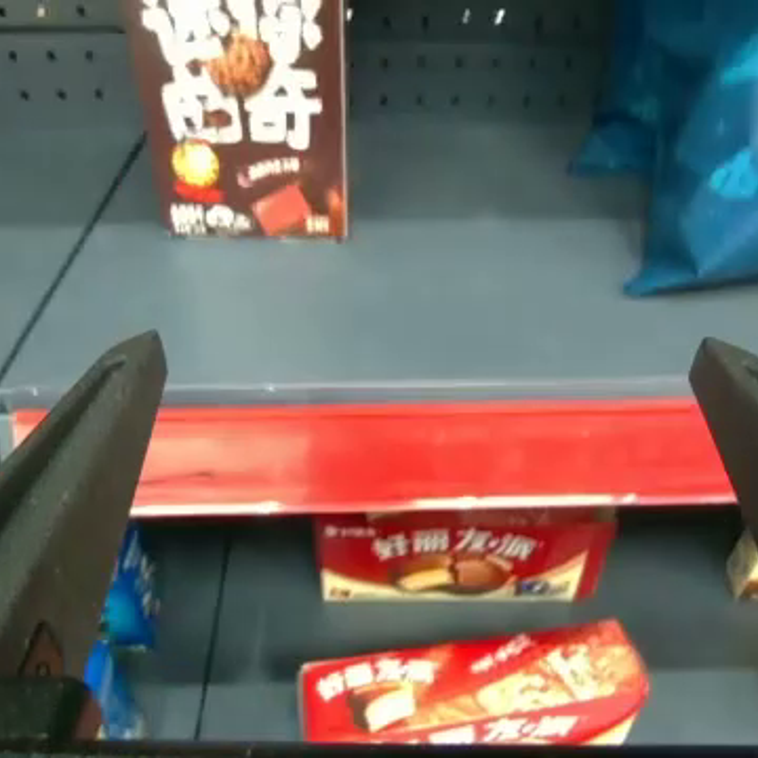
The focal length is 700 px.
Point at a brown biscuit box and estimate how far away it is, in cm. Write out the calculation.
Pixel: (241, 60)
Endpoints: (146, 118), (344, 118)
Apparent span = 344 - 146 = 198 px
Actual span ≈ 8.5 cm
Distance = focal length * actual span / apparent span = 700 * 8.5 / 198 = 30.1 cm
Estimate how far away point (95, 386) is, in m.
0.103
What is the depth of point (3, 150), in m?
0.427
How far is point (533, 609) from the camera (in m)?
0.649
